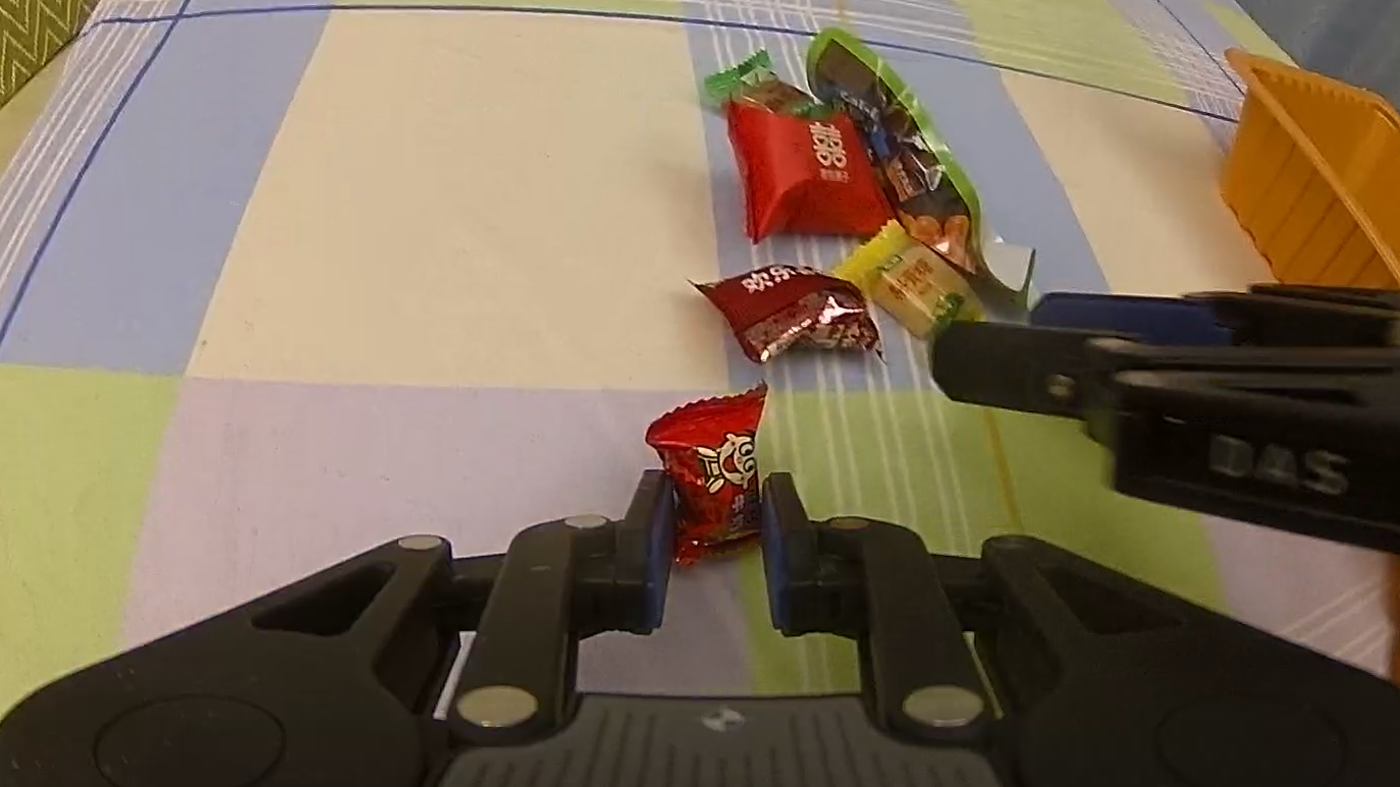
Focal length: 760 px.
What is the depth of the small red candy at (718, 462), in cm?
16.2
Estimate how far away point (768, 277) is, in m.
0.21
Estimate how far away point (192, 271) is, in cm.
18.3
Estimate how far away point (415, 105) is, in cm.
24.1
